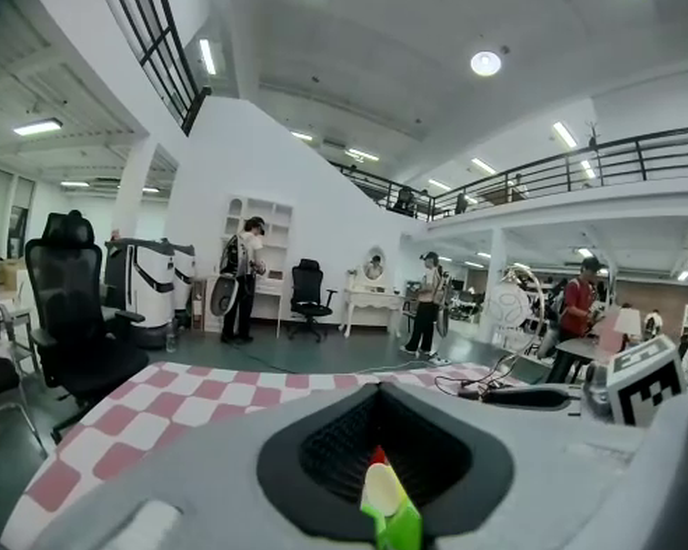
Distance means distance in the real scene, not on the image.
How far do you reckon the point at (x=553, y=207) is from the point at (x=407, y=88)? The direct distance between the point at (x=553, y=207) and the point at (x=407, y=88) works out to 4.64 m.
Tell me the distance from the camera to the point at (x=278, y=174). The point at (x=278, y=174) has a depth from the camera of 3.18 m.
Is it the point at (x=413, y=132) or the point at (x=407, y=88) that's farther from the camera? In terms of distance to the camera, between the point at (x=413, y=132) and the point at (x=407, y=88) the larger belongs to the point at (x=413, y=132).
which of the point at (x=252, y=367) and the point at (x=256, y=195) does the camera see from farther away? Checking the point at (x=252, y=367) against the point at (x=256, y=195), the farther from the camera turns out to be the point at (x=256, y=195).
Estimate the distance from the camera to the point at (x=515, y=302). The picture puts the point at (x=515, y=302) at a depth of 0.46 m.
